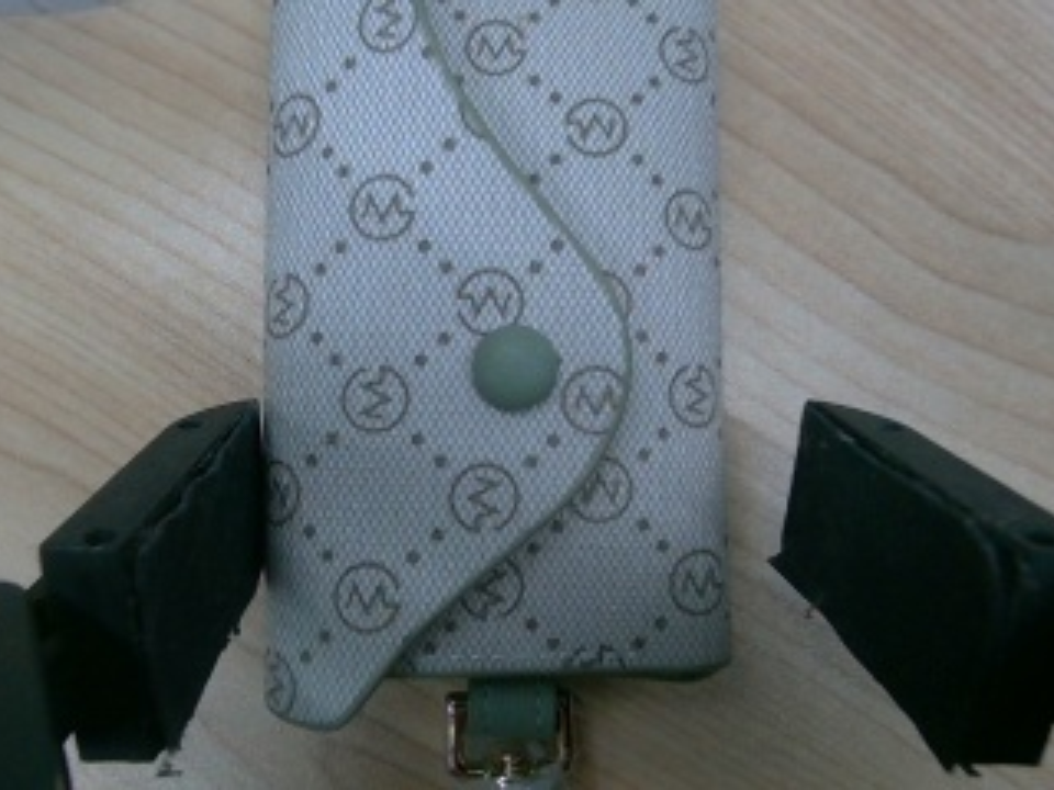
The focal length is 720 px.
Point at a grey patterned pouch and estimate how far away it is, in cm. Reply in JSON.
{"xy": [495, 340], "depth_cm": 8.6}
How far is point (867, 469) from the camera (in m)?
0.075
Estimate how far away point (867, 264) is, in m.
0.115
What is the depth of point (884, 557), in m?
0.073
